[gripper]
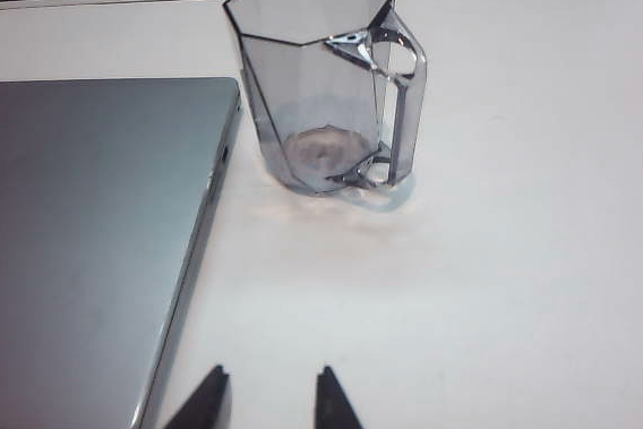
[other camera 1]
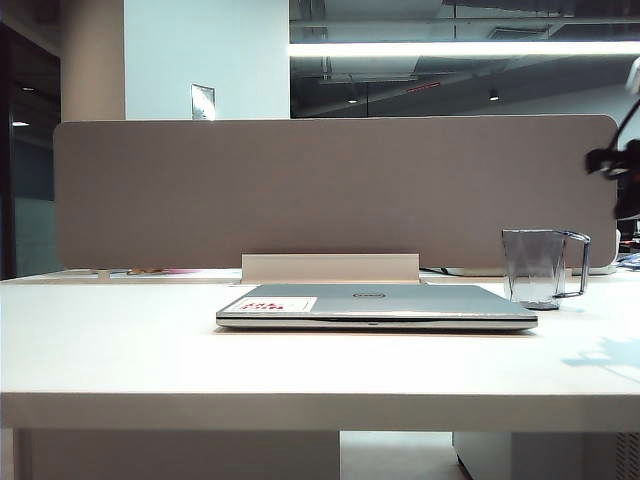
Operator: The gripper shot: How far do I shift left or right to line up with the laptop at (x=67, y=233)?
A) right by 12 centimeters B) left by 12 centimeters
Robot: B
